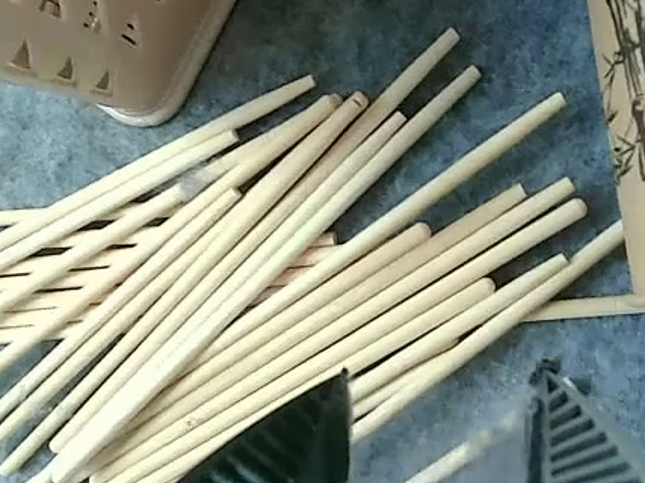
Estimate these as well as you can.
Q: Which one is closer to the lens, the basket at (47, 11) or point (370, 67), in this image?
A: The basket at (47, 11)
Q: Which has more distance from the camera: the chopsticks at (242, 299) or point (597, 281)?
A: The chopsticks at (242, 299)
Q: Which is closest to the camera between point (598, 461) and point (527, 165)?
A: Point (598, 461)
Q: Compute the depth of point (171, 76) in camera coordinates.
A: 22.1 centimeters
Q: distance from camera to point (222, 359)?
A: 23.2 centimeters
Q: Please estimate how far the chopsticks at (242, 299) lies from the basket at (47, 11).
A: 9.9 centimeters
